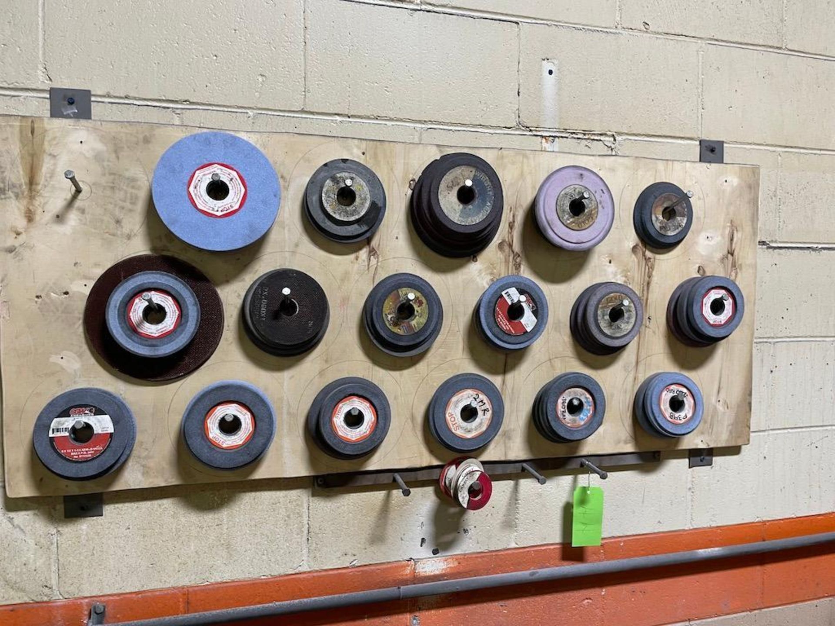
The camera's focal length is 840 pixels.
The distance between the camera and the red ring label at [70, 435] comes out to 127 centimeters.
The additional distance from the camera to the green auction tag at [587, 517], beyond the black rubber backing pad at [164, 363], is 22 centimeters.
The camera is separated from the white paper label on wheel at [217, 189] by 129 centimeters.
